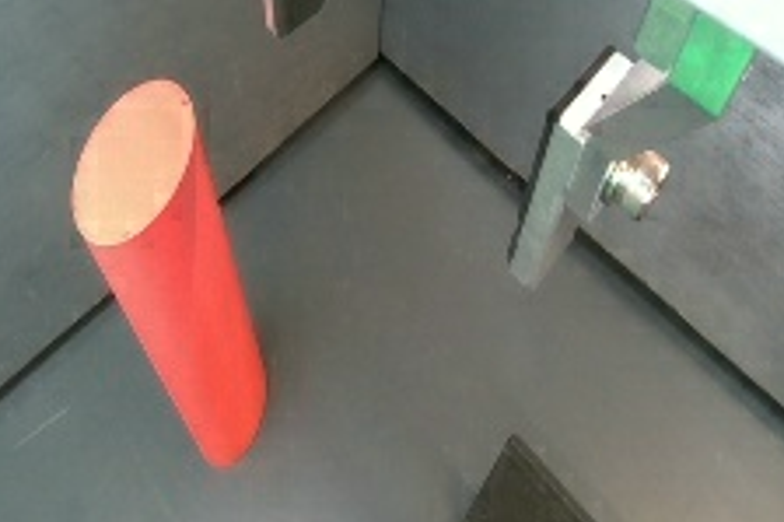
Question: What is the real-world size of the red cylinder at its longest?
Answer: Based on the photo, the length of the red cylinder is estimated at 15.3 cm.

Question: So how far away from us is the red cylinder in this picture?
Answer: The red cylinder has a depth from the camera of 16.8 cm.

